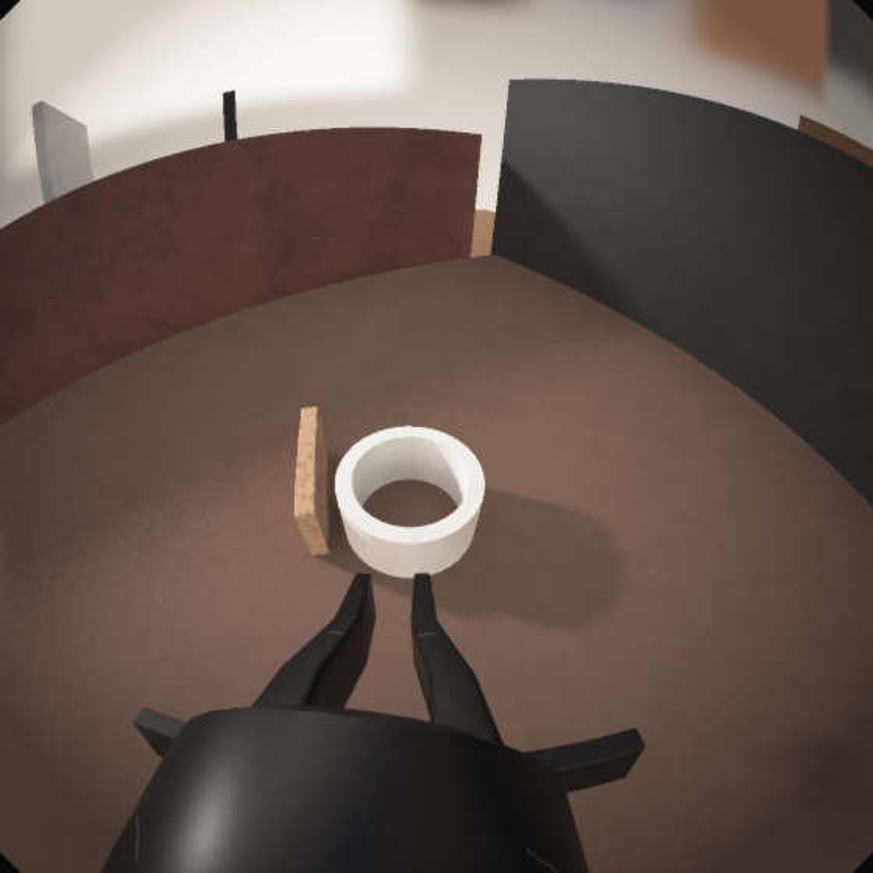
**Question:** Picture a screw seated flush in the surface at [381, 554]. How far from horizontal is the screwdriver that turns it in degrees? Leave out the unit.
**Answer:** 0

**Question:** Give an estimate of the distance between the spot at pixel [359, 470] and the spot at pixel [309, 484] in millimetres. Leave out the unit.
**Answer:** 39

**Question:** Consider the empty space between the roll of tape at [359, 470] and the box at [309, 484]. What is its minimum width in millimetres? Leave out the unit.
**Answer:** 13

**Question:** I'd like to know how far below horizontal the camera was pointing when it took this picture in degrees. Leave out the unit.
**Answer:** 44

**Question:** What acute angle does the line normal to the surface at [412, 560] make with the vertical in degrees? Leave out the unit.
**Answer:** 90

